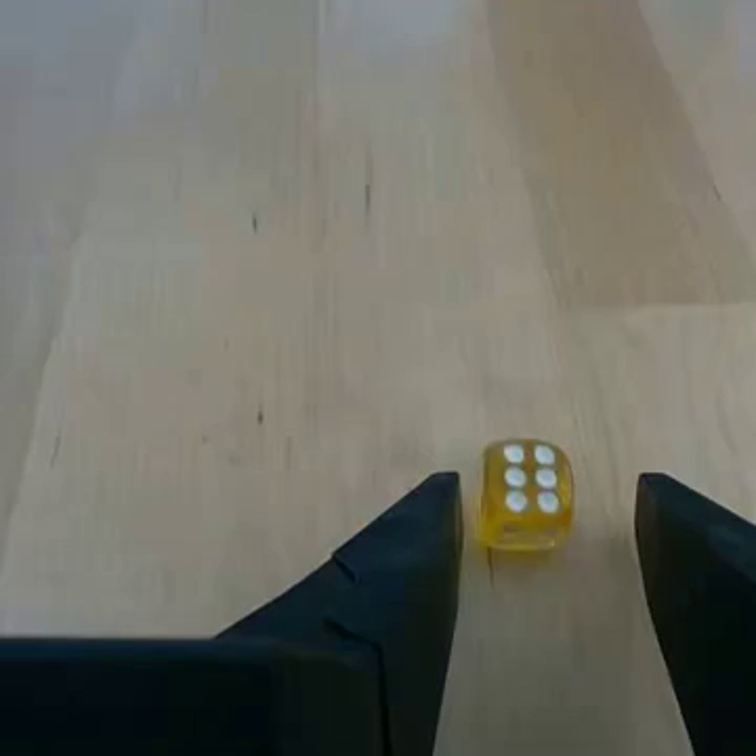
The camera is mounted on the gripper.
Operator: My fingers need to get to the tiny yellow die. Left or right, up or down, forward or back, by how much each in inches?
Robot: left by 0.1, then up by 0.1, then forward by 0.2
